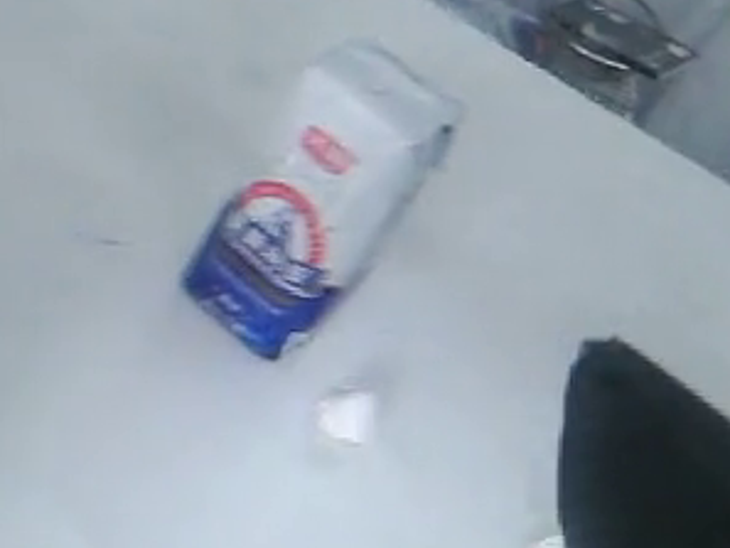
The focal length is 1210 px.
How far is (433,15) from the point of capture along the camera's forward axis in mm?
685

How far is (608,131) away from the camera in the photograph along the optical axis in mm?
672

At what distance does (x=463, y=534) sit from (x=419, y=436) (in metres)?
0.04

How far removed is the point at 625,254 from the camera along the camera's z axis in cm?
57.6

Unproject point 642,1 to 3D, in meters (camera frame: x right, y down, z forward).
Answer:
(0.462, -0.457, 2.062)

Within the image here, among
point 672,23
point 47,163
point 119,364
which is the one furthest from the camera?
point 672,23

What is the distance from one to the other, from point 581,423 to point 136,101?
0.39 m

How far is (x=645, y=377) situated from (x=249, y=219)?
28.7 centimetres

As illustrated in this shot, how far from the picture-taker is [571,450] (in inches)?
4.83

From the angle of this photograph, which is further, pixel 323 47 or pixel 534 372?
pixel 323 47

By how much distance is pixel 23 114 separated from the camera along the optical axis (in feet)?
1.46

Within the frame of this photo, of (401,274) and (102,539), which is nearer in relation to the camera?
(102,539)

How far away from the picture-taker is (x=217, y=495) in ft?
1.18

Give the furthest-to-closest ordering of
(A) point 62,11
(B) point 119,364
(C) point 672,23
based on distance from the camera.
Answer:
1. (C) point 672,23
2. (A) point 62,11
3. (B) point 119,364

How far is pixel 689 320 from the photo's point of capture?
0.56 metres

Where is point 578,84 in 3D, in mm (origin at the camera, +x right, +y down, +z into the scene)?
(329, -293, 1906)

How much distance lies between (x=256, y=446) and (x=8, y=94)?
0.17 metres

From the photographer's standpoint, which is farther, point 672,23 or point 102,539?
point 672,23

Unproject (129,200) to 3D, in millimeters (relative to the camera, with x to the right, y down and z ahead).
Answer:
(-86, -26, 438)

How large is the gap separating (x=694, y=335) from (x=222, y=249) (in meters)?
0.24

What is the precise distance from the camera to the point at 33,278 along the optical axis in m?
0.39

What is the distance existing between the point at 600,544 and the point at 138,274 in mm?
312

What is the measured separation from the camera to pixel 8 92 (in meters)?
0.45
